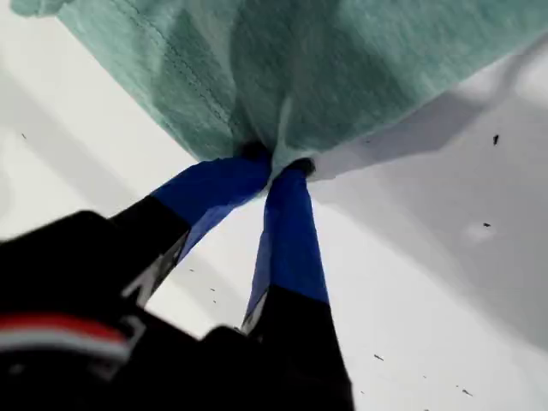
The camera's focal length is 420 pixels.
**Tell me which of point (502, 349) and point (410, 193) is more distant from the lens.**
point (502, 349)

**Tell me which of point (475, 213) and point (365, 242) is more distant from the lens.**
point (365, 242)

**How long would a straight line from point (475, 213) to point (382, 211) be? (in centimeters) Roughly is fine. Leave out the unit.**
3

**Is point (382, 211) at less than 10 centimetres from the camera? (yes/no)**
No.

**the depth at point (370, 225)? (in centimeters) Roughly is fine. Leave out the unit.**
16

